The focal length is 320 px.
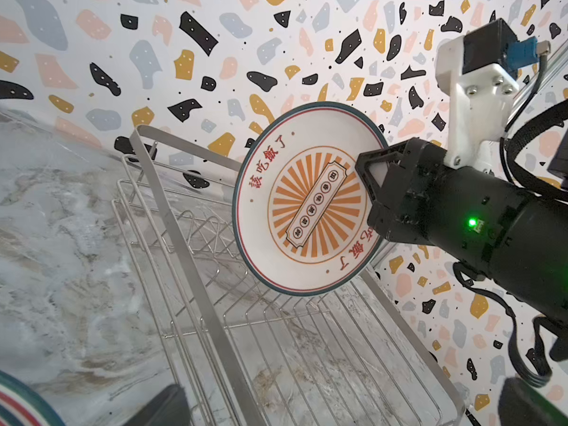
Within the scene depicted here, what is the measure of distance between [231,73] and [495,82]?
42.0cm

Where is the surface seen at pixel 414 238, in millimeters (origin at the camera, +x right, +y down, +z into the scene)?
(94, 17, 213)

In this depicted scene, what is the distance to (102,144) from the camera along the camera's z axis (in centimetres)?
53.6

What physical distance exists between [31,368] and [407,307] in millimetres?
790

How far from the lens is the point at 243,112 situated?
57.2 centimetres

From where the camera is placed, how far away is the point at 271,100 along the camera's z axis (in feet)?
1.878

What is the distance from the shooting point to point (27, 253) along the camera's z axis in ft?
1.069

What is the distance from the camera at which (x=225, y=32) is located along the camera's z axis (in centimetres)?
49.4

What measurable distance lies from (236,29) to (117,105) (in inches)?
7.80

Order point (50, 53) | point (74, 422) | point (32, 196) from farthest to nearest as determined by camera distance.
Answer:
1. point (50, 53)
2. point (32, 196)
3. point (74, 422)

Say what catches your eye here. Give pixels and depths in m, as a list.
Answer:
- orange sunburst (312, 202): 0.317 m

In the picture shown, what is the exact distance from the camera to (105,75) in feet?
1.592

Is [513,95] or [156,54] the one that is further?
[156,54]

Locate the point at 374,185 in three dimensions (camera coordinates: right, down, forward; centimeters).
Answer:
(8.1, -2.1, 26.8)

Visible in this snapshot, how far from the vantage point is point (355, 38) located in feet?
1.799

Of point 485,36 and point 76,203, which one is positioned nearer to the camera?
point 485,36

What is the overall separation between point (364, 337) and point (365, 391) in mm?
89

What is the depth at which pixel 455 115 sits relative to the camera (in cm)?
20.4
